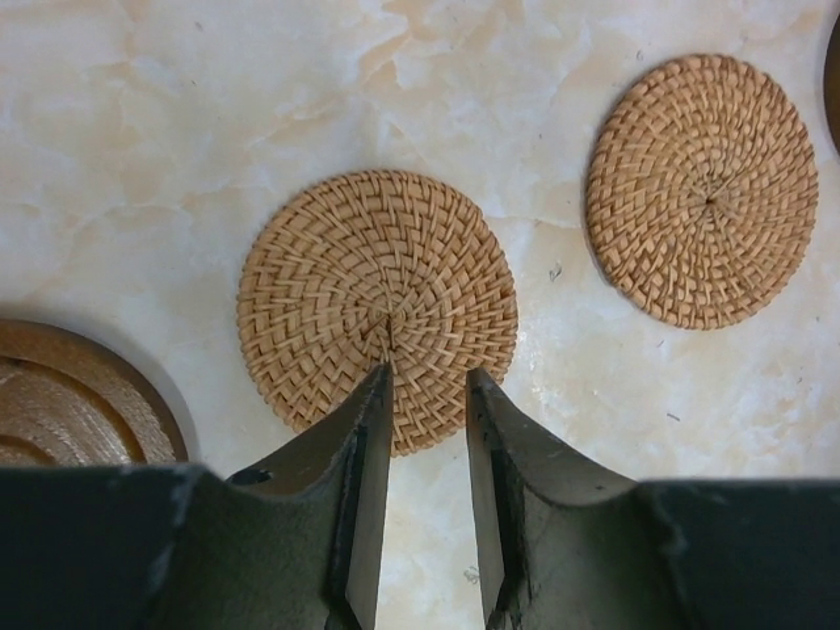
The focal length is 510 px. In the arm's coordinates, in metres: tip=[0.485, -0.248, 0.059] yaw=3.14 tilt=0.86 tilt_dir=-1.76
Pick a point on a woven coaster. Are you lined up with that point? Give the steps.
Woven coaster: pixel (378, 309)
Where the gripper would land if lowered straight down: (412, 368)
Gap right in the image: about -0.012 m
Gap up in the image: about 0.021 m
Image right, in the arm's axes = (cos(yaw), sin(yaw)) = (cos(3.14), sin(3.14)) = (-1.000, 0.002)
Image up, in the arm's axes = (-sin(yaw), cos(yaw)) = (-0.002, -1.000)
Move = gap right * image right + gap up * image up = -0.012 * (-1.000, 0.002) + 0.021 * (-0.002, -1.000) = (0.012, -0.021) m
Goal = tip + move = (0.485, -0.248) + (0.012, -0.021) = (0.497, -0.269) m
Length of the move = sqrt(0.012^2 + (-0.021)^2) = 0.024 m
Lined up (within 0.02 m)? 0.024 >= 0.02, so no
